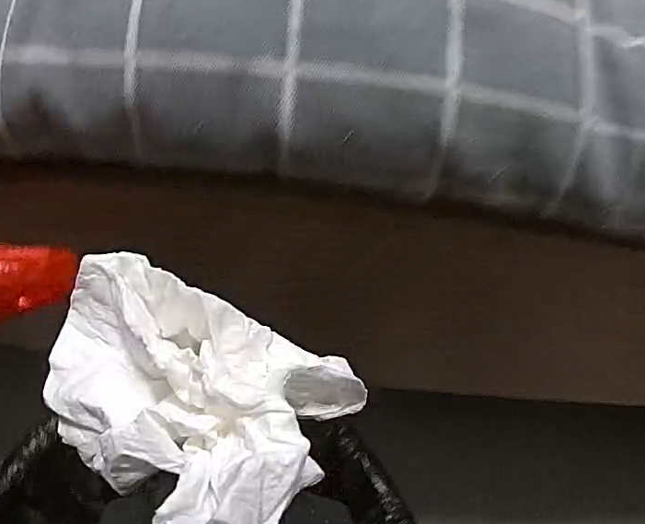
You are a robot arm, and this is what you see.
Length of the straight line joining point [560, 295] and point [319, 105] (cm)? 16.4 centimetres
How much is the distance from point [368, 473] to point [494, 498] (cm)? 31.6 centimetres
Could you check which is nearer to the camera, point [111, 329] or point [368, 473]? Point [111, 329]
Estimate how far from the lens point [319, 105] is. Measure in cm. 16.9 centimetres
